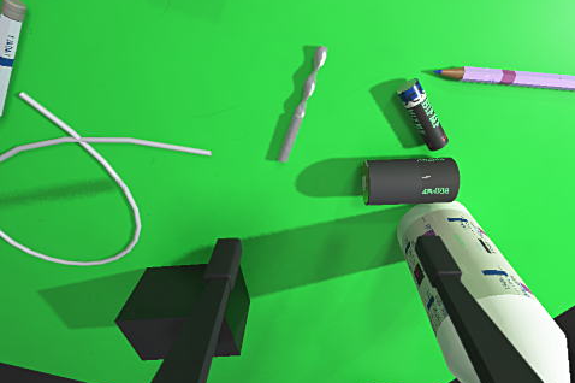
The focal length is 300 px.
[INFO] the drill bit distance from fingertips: 109 millimeters
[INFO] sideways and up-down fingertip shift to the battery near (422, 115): right 67 millimeters, up 26 millimeters
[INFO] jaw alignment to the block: left 119 millimeters, down 123 millimeters
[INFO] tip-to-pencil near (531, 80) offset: right 133 millimeters, up 46 millimeters, forward 100 millimeters
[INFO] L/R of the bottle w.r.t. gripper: right
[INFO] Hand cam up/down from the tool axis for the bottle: down
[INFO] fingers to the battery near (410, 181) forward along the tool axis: 80 millimeters
